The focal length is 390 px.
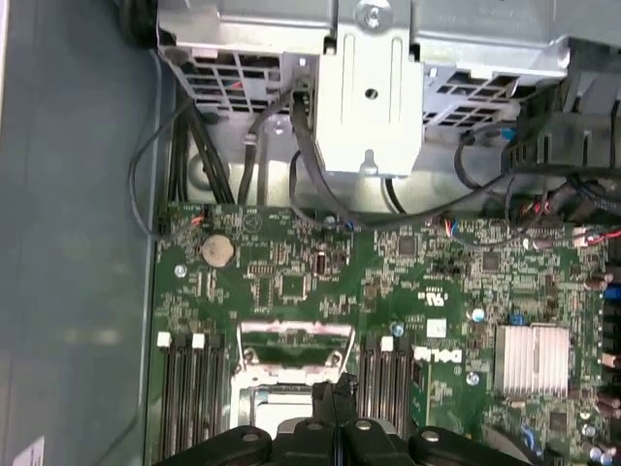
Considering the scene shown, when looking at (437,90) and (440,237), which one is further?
(440,237)

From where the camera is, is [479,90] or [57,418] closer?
[57,418]

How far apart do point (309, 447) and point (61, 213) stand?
0.12 metres

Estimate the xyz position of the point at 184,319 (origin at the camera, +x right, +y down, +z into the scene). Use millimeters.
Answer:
(-80, 52, 245)

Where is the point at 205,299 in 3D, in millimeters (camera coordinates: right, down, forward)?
(-67, 39, 247)

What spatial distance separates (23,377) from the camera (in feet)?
0.42

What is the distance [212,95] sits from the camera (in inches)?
9.06

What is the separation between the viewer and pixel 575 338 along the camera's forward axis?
0.855ft

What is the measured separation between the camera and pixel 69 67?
0.15 metres

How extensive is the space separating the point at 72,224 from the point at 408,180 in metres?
0.20

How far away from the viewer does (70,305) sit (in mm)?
154

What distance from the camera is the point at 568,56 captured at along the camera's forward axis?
18.0 centimetres

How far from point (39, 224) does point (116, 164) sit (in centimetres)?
6.8

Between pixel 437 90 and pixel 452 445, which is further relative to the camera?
pixel 437 90

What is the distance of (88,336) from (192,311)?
7.9 cm

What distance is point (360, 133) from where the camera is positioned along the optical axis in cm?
17.2

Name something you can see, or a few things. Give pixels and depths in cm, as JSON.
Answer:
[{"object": "green motherboard", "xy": [292, 282], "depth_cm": 25.1}]

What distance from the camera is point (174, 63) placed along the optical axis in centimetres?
18.8
